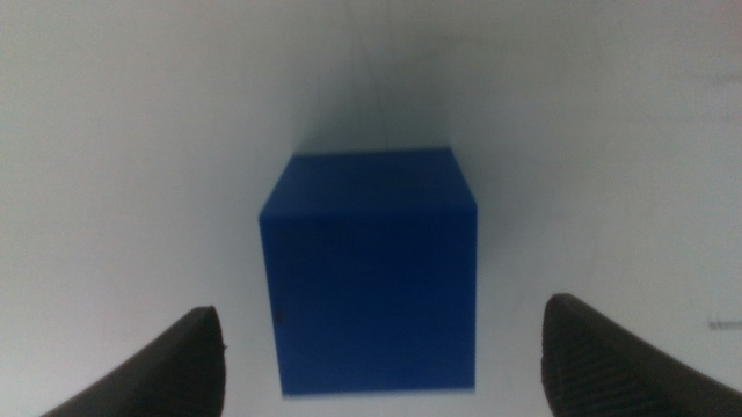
The blue cube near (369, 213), left or right of the fingertips, and how much?
=> left by 0.4 centimetres
Forward distance along the gripper's axis, fingertips to the blue cube?
=> around 1.3 centimetres
